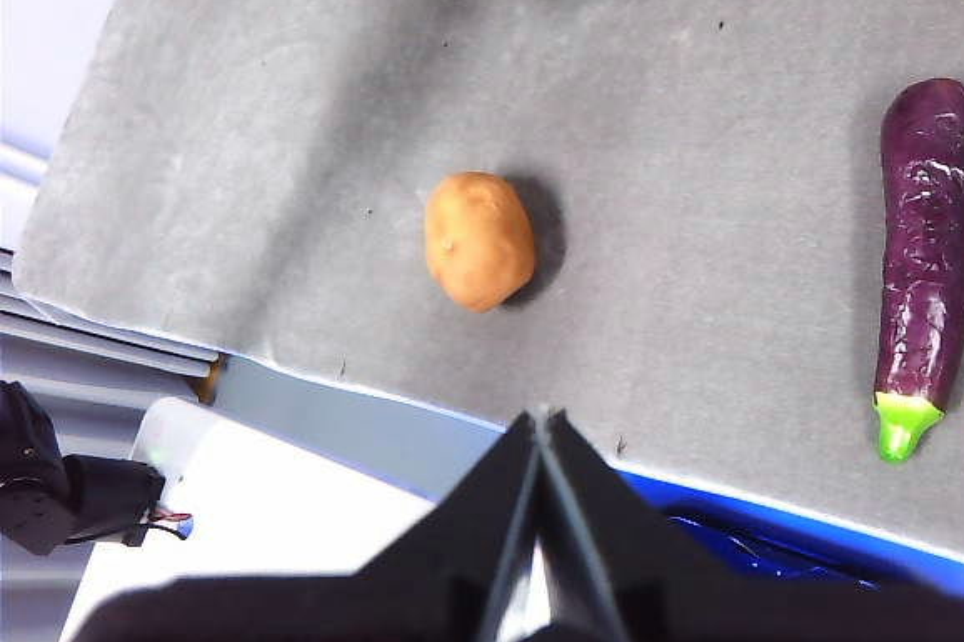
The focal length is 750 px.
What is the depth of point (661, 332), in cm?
40.4
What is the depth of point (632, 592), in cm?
6.8
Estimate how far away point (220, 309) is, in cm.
60.9
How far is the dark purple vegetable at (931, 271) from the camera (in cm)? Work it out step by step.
True size ≈ 15.1 cm
Opposite edges: (926, 427), (938, 78)
Apparent size = sqrt((938 - 926)^2 + (427 - 78)^2) = 349 px
Depth = focal length * true size / apparent size = 750 * 15.1 / 349 = 32.4 cm
